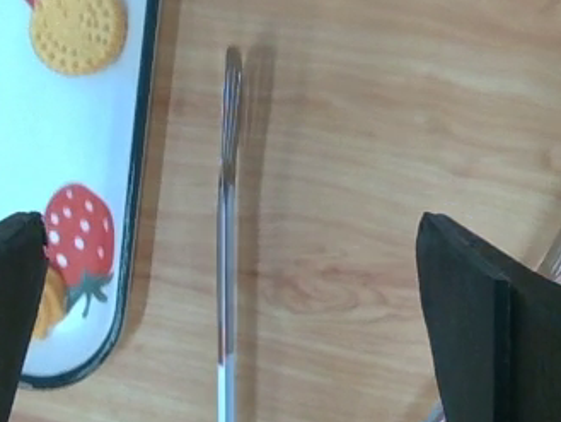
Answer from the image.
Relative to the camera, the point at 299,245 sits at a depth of 0.360 meters.
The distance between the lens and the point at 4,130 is 0.367 meters.
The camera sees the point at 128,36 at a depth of 0.351 meters.
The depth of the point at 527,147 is 0.343 meters.
